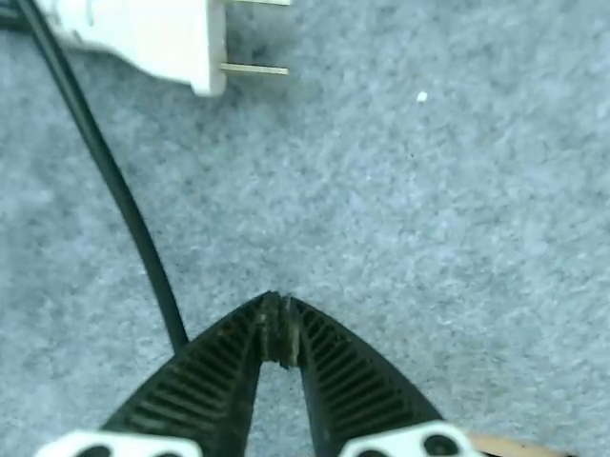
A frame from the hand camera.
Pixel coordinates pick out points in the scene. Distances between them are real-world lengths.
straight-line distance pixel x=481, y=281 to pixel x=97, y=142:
10.1 centimeters
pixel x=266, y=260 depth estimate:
11.6 centimeters
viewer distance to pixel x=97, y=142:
9.5 centimeters
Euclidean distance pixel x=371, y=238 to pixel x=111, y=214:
6.7 centimeters
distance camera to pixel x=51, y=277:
11.9 centimeters
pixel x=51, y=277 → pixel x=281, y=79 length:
8.3 centimeters
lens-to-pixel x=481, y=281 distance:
11.6 centimeters
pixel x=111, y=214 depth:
11.1 centimeters
